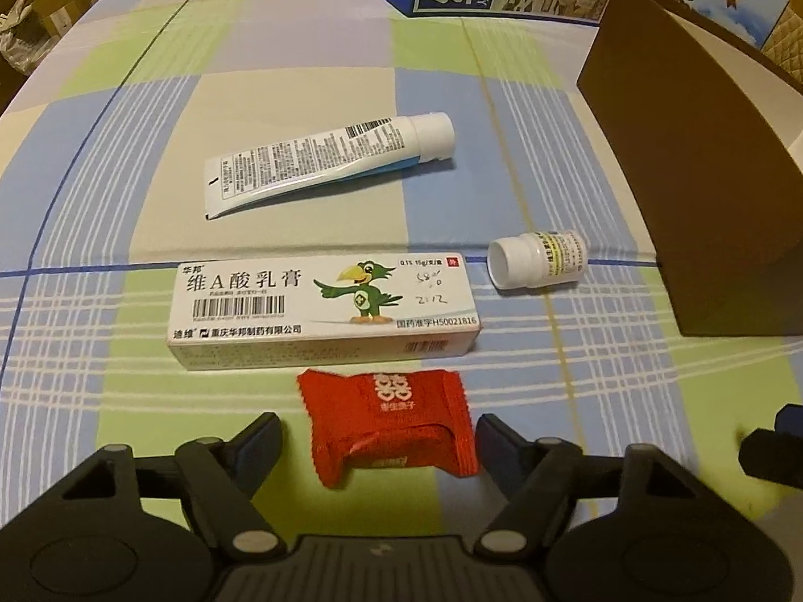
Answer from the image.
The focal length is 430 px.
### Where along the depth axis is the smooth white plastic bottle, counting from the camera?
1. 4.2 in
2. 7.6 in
2

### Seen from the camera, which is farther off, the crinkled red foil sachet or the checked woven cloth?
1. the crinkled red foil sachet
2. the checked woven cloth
2

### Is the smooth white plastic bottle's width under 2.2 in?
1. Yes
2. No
1

